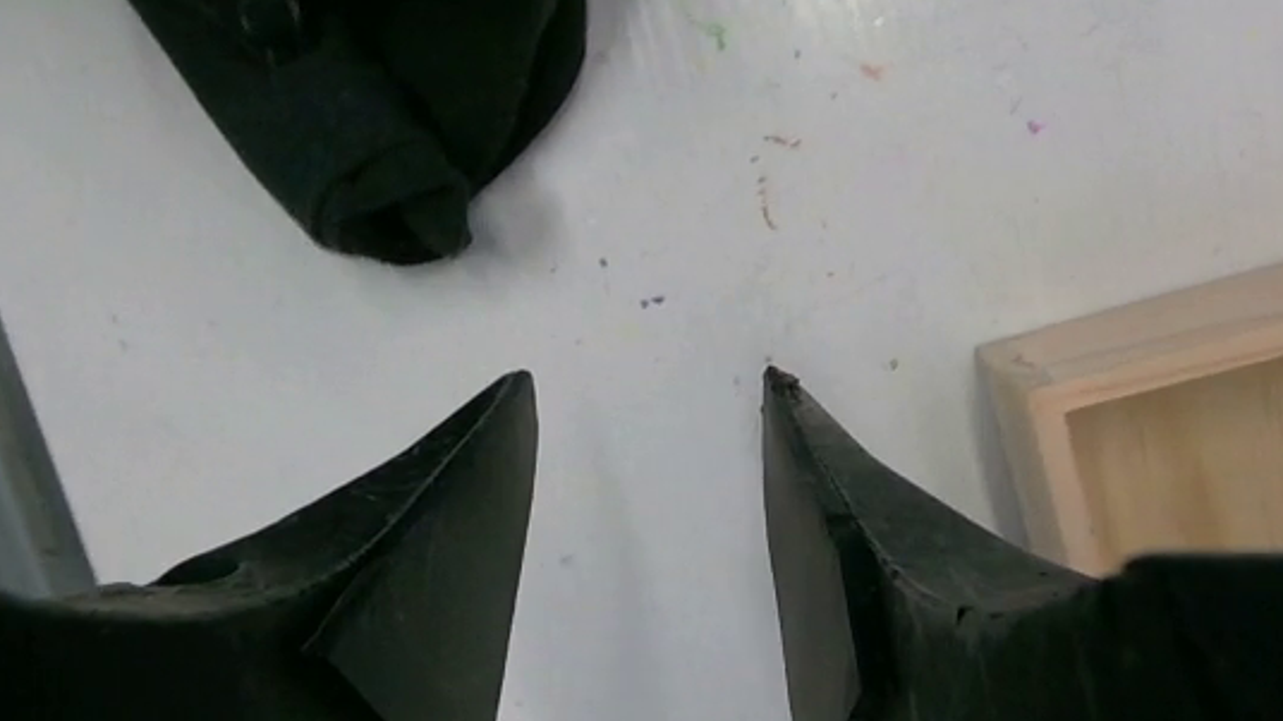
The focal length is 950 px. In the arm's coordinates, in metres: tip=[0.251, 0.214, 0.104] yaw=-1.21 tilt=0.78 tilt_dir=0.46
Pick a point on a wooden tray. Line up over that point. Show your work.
Wooden tray: pixel (1241, 410)
Going straight down, the gripper lands at: (700, 313)
Error right in the picture ≈ 0.133 m
Error up in the picture ≈ -0.022 m
Picture right, in the arm's axes = (cos(yaw), sin(yaw)) = (cos(-1.21), sin(-1.21)) = (0.353, -0.936)
Picture up, in the arm's axes = (-sin(yaw), cos(yaw)) = (0.936, 0.353)
Move = error right * picture right + error up * picture up = 0.133 * (0.353, -0.936) + (-0.022) * (0.936, 0.353) = (0.026, -0.132) m
New position = tip + move = (0.251, 0.214) + (0.026, -0.132) = (0.277, 0.082) m
Length of the move = sqrt(0.026^2 + (-0.132)^2) = 0.135 m
Already lined up (within 0.02 m)? 0.135 >= 0.02, so no
